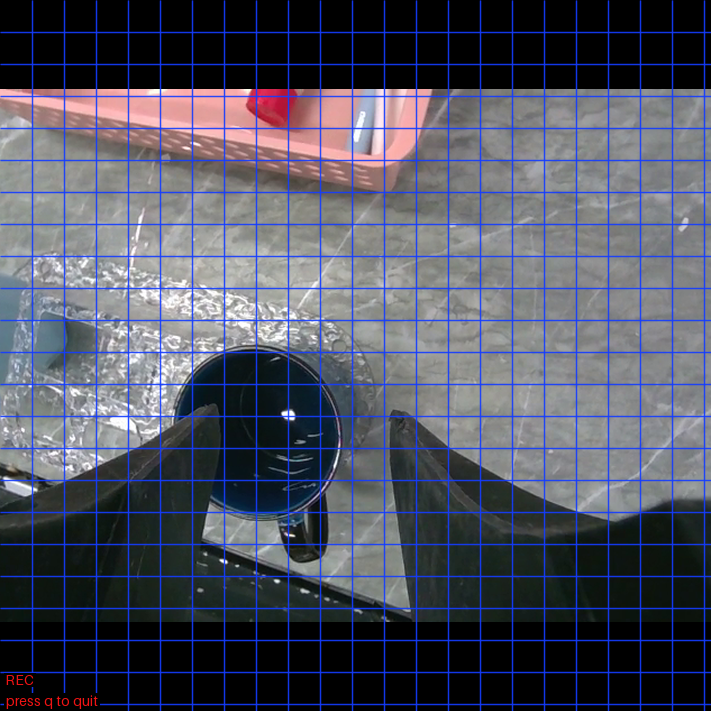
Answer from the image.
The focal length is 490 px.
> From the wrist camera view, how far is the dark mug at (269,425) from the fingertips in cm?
17.6 centimetres
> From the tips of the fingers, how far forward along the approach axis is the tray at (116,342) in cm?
15.3 centimetres
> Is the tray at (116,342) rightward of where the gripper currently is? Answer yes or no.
no
